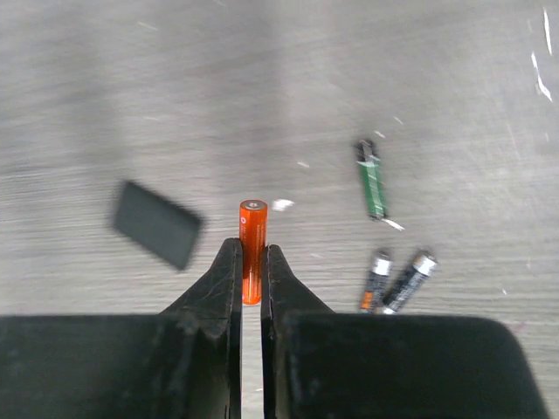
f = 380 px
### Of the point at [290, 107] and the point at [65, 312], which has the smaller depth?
point at [290, 107]

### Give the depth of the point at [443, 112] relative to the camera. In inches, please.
7.8

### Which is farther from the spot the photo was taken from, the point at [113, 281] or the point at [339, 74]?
point at [113, 281]

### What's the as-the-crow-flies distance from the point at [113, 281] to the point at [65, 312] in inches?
2.3

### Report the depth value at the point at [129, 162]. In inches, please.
9.6

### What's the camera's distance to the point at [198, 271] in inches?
9.9

